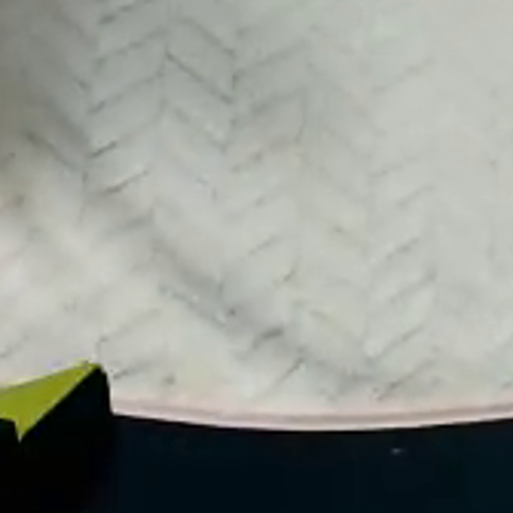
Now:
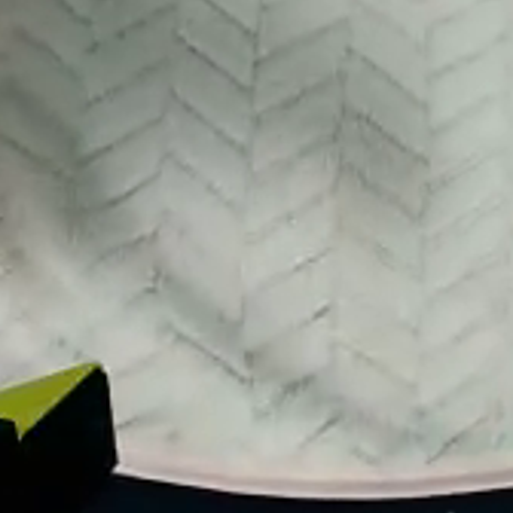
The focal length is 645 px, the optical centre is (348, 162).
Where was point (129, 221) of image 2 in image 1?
[130, 203]
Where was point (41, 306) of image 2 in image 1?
[57, 273]
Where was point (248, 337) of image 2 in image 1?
[229, 296]
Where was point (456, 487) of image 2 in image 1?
[400, 424]
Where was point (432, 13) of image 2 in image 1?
[377, 37]
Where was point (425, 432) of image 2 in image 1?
[373, 375]
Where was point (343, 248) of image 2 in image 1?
[305, 225]
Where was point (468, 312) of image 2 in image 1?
[406, 278]
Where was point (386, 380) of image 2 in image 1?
[340, 332]
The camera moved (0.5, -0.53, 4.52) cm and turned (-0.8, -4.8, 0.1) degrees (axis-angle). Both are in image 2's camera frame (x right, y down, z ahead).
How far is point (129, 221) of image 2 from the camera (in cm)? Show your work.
Same point in image 1: (130, 203)
Lens distortion: too large to triangulate
Estimated depth ≈ 17.2 cm
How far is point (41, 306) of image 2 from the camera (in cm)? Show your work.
Same point in image 1: (57, 273)
Lens distortion: too large to triangulate
Estimated depth ≈ 16.4 cm
